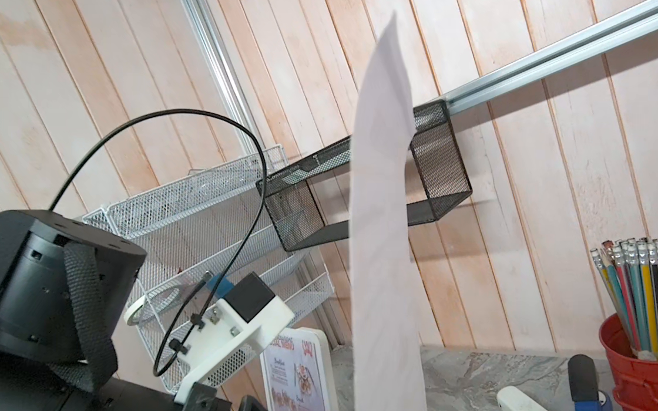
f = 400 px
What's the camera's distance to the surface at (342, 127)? approx. 751 millimetres
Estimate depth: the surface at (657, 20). approx. 381 millimetres
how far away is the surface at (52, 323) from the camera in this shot approx. 208 millimetres
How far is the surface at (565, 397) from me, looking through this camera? approx. 468 millimetres
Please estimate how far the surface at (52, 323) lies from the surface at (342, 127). approx. 599 millimetres
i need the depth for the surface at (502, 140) approx. 560 millimetres
